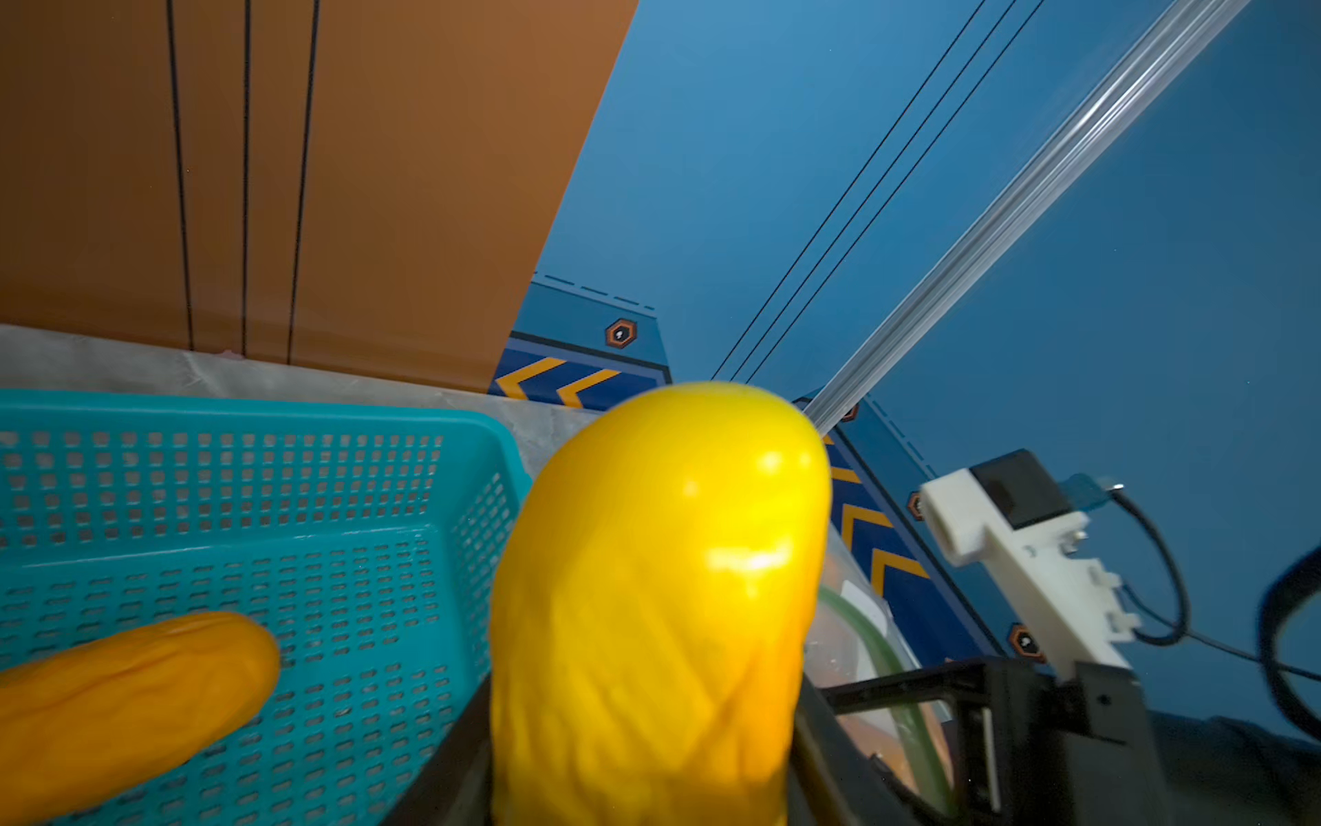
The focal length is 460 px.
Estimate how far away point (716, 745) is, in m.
0.067
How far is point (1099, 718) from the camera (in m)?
0.130
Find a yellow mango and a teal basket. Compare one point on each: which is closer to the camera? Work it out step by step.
Yellow mango: pixel (112, 710), depth ≈ 21.3 cm
Teal basket: pixel (327, 520), depth ≈ 35.8 cm
Compare the depths: 21.3 < 35.8
Closer: yellow mango
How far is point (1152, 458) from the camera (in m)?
0.525
